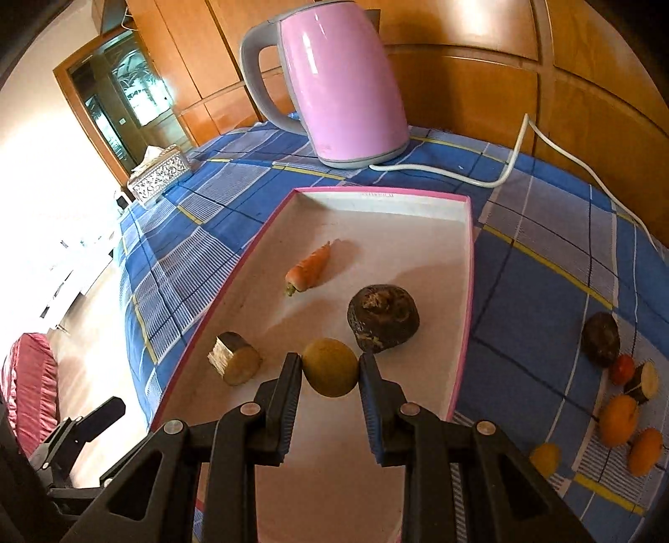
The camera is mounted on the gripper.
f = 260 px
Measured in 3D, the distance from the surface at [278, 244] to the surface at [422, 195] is 15 cm.
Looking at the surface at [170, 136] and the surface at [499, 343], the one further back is the surface at [170, 136].
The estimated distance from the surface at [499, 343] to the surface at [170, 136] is 456 cm.
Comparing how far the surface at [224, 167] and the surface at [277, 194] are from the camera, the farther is the surface at [224, 167].
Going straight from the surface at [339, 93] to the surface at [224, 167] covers 35 cm.
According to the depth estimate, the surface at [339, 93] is 23 cm from the camera.
